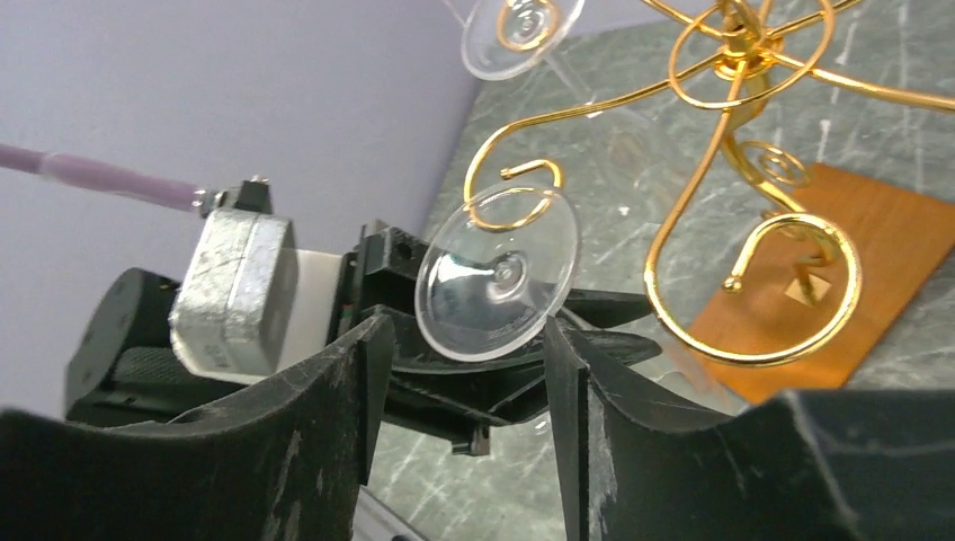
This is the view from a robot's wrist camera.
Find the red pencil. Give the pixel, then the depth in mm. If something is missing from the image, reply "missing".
missing
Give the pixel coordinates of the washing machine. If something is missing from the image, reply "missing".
missing
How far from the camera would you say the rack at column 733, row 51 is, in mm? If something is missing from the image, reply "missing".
185 mm.
